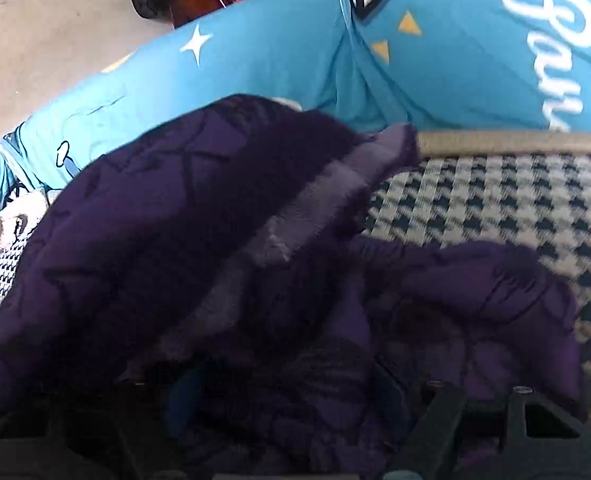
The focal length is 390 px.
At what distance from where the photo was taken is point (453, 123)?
0.324 meters

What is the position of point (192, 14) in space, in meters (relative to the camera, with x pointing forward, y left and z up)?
(1.504, 0.438, 0.999)

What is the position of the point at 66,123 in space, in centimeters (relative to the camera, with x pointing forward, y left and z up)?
(56.8, 38.1, 20.3)

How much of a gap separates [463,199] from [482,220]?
2.7cm

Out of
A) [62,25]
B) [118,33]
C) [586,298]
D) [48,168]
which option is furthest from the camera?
[118,33]

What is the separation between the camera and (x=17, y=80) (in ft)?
3.340

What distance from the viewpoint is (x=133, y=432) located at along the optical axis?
67 mm

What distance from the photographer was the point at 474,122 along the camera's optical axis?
0.316 meters

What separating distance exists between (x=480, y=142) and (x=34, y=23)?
149.3 cm

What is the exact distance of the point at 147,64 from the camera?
0.454 meters

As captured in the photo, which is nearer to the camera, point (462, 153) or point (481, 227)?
point (481, 227)

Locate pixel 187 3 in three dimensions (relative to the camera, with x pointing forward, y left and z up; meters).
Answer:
(1.447, 0.451, 1.027)

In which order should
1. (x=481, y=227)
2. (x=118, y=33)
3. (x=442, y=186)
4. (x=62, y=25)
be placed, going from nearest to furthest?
(x=481, y=227)
(x=442, y=186)
(x=62, y=25)
(x=118, y=33)

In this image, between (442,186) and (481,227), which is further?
(442,186)

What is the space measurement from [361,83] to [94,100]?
1.333ft

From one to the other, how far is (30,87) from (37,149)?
0.706 m

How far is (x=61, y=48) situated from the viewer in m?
1.163

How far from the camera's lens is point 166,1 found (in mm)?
1434

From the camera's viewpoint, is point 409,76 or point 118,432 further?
point 409,76

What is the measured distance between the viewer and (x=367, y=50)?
1.084 ft

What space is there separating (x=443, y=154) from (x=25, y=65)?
54.46 inches

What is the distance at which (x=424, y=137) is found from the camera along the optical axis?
334 millimetres

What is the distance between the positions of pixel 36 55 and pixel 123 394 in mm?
1493
